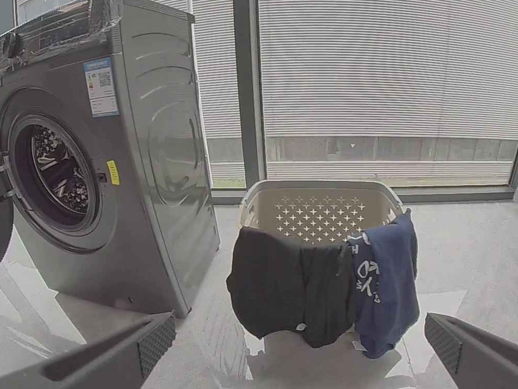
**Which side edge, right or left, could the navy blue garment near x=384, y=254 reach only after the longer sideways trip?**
Left

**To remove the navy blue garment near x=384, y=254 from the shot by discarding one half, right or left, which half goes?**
Right

